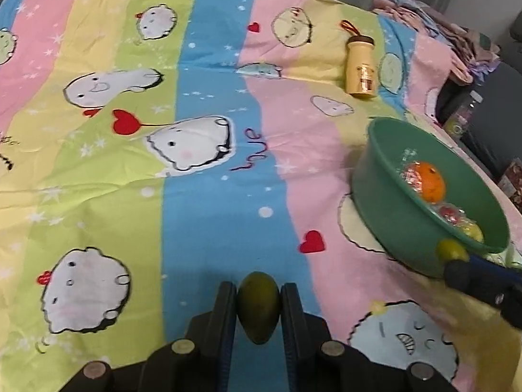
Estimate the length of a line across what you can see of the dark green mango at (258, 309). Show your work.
Real size ≈ 3.1 cm
Edges: (257, 271), (260, 344)
Size in pixels = √((260 − 257)² + (344 − 271)²) = 73 px
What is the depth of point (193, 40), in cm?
49.2
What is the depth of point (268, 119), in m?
0.399
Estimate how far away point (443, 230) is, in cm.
20.8
